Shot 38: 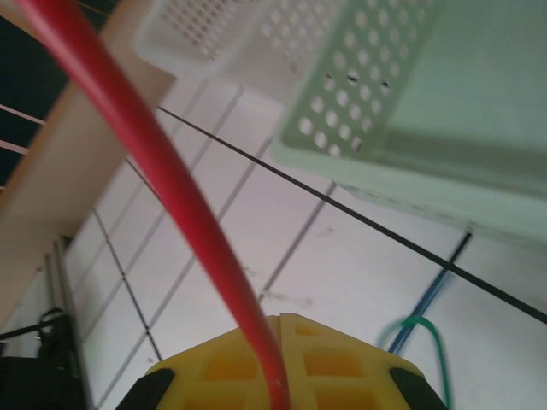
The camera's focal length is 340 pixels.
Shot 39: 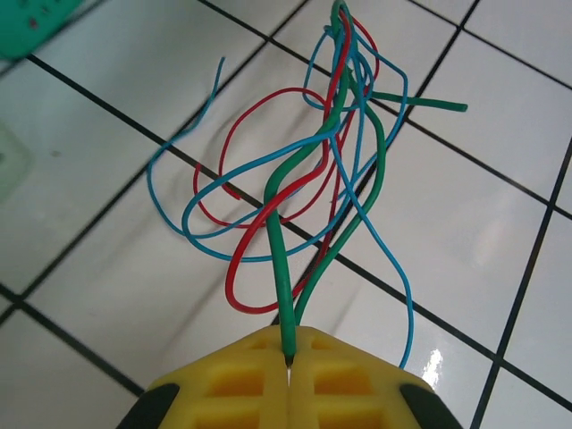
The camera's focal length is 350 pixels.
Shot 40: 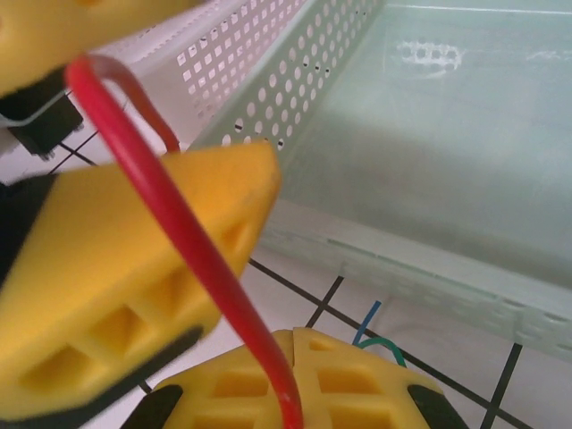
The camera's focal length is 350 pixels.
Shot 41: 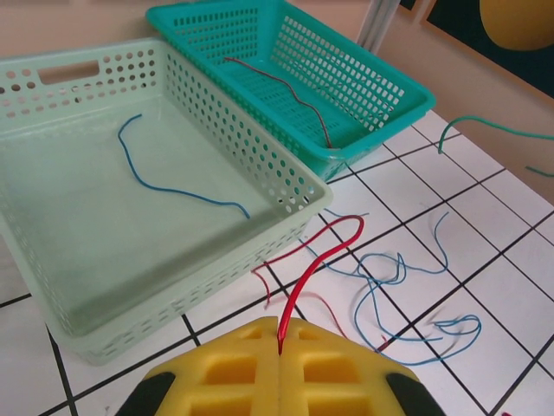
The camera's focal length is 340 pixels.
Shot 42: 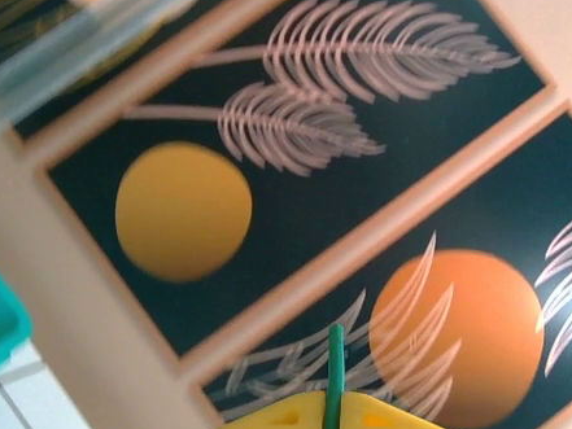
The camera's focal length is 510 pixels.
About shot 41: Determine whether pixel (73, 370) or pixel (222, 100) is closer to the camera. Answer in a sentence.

From the camera's viewpoint, the closer of pixel (73, 370) and pixel (222, 100) is pixel (73, 370).

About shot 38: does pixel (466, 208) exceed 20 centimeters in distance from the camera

no

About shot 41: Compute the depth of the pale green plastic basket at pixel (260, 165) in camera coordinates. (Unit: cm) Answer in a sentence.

The z-distance from the camera to the pale green plastic basket at pixel (260, 165) is 40.4 centimeters.

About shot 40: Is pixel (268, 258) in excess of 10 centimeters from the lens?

yes

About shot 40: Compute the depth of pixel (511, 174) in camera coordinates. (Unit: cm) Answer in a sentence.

The distance between the lens and pixel (511, 174) is 23.7 centimeters.

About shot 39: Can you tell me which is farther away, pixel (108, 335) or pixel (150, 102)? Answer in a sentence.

Given pixel (108, 335) and pixel (150, 102), the farther one from the lens is pixel (150, 102).

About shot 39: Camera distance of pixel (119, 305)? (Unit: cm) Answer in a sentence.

The photo places pixel (119, 305) at a depth of 15.8 centimeters.

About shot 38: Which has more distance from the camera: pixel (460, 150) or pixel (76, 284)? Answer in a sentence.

Of pixel (76, 284) and pixel (460, 150), the camera is farther from pixel (76, 284).

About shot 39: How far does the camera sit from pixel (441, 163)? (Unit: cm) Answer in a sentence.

The distance between the lens and pixel (441, 163) is 20.7 centimeters.

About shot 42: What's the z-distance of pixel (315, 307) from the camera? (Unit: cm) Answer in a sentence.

In camera coordinates, pixel (315, 307) has a depth of 66.1 centimeters.

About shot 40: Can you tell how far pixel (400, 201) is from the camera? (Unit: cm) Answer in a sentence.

Pixel (400, 201) sits 24.4 centimeters from the camera.

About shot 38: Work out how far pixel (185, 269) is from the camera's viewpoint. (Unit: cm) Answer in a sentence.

The photo places pixel (185, 269) at a depth of 33.2 centimeters.

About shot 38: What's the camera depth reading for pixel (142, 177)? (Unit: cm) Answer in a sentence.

The distance between the lens and pixel (142, 177) is 48.3 centimeters.

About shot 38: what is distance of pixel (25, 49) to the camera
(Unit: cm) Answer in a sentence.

Pixel (25, 49) lies at roughly 49.3 centimeters from the camera.

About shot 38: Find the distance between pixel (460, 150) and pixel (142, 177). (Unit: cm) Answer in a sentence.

Going straight from pixel (460, 150) to pixel (142, 177) covers 41.2 centimeters.

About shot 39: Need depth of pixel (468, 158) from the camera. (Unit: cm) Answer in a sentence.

Pixel (468, 158) sits 21.1 centimeters from the camera.

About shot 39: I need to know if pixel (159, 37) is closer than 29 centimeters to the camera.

yes

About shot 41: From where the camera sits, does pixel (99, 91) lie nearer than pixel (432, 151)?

yes

